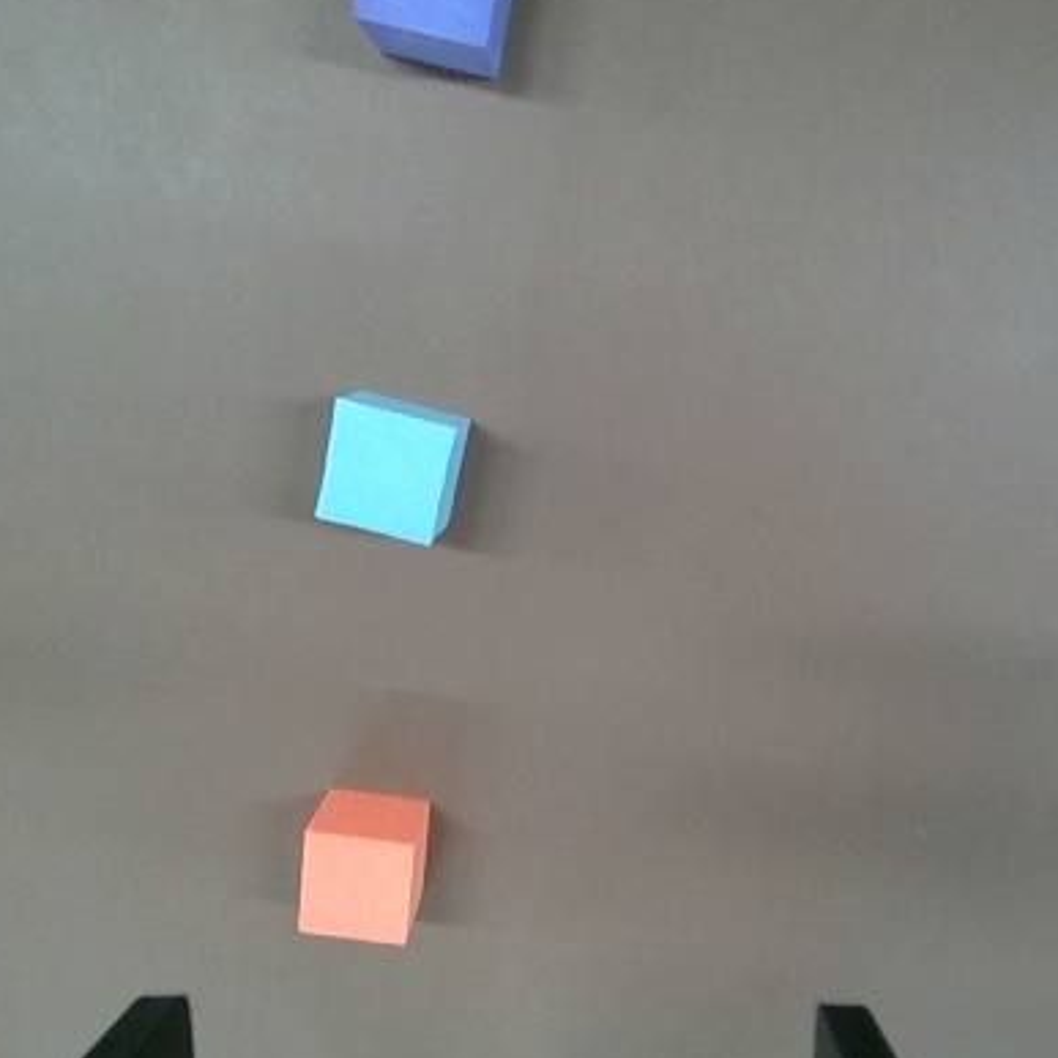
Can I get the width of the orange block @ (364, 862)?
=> about 67 mm
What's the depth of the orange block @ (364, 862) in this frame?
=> about 575 mm
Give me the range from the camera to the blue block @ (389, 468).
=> about 512 mm
